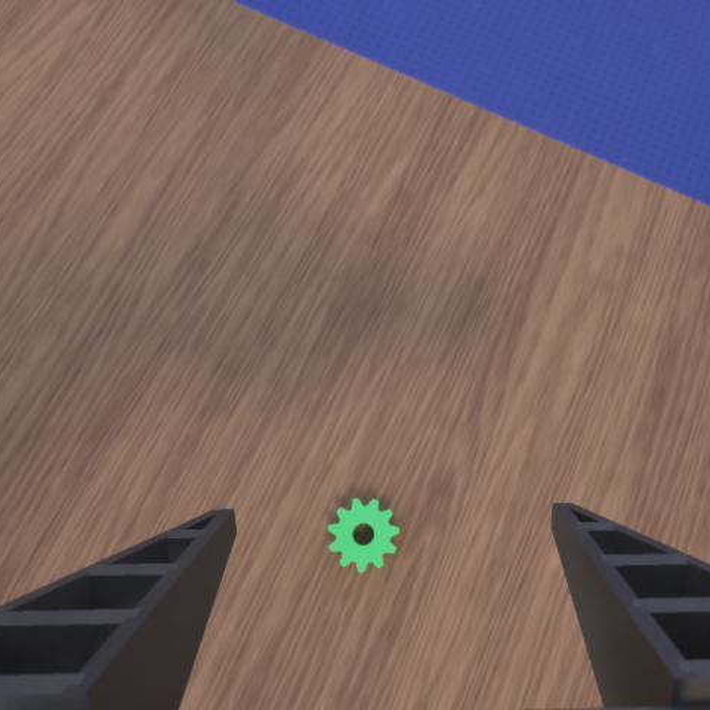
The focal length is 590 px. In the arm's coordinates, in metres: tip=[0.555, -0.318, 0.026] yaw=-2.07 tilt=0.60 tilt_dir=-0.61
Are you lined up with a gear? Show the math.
Gear: pixel (348, 540)
Where the gripper would land, going straight down: (380, 523)
Gap right in the picture ≈ -0.012 m
Gap up in the picture ≈ -0.005 m
Picture right, in the arm's axes = (cos(yaw), sin(yaw)) = (cos(-2.07), sin(-2.07)) = (-0.479, -0.878)
Picture up, in the arm's axes = (-sin(yaw), cos(yaw)) = (0.878, -0.479)
Move = gap right * picture right + gap up * picture up = -0.012 * (-0.479, -0.878) + (-0.005) * (0.878, -0.479) = (0.001, 0.013) m
New position = tip + move = (0.555, -0.318) + (0.001, 0.013) = (0.556, -0.305) m
Distance to move = sqrt(0.001^2 + 0.013^2) = 0.013 m
Lined up (within 0.02 m)? 0.013 < 0.02, so yes
